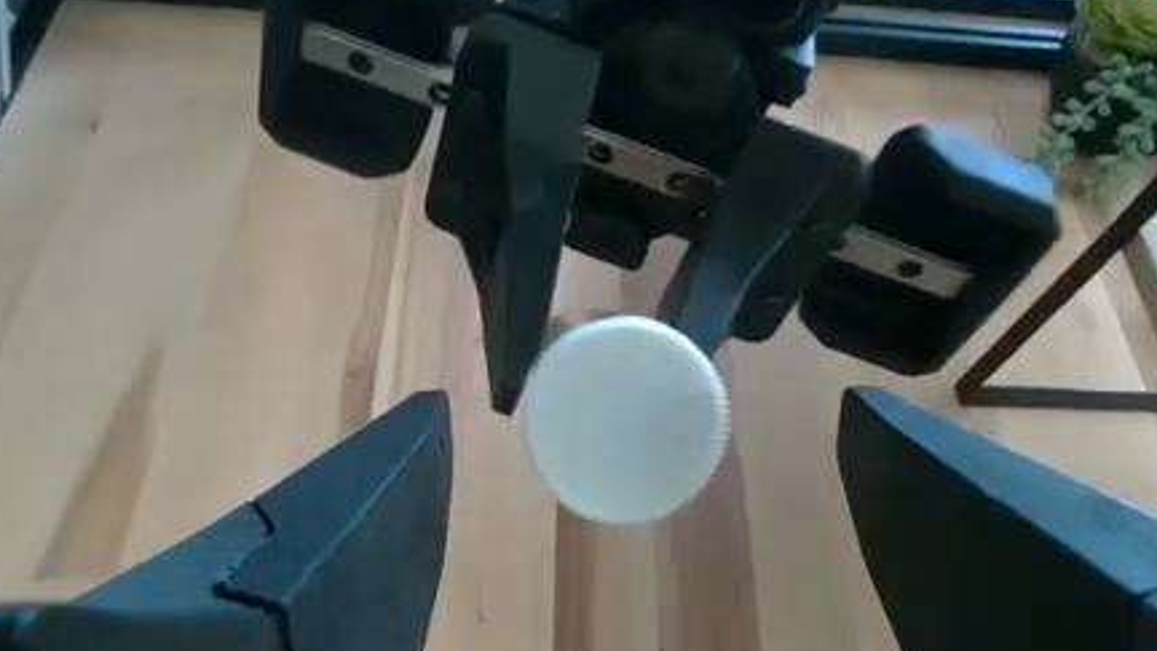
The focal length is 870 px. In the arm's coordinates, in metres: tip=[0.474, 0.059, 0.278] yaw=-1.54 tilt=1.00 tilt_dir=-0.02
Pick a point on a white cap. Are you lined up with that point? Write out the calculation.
White cap: at (622, 411)
Spot straight below the gripper: (655, 442)
Error right in the image ≈ -0.004 m
Error up in the image ≈ 0.003 m
Image right, in the arm's axes = (cos(yaw), sin(yaw)) = (cos(-1.54), sin(-1.54)) = (0.031, -1.000)
Image up, in the arm's axes = (-sin(yaw), cos(yaw)) = (1.000, 0.031)
Move = error right · image right + error up · image up = -0.004 · (0.031, -1.000) + 0.003 · (1.000, 0.031) = (0.003, 0.004) m
New position = tip + move = (0.474, 0.059) + (0.003, 0.004) = (0.477, 0.063) m
Length of the move = √(0.003² + 0.004²) = 0.005 m
Lined up (within 0.02 m)? 0.005 < 0.02, so yes
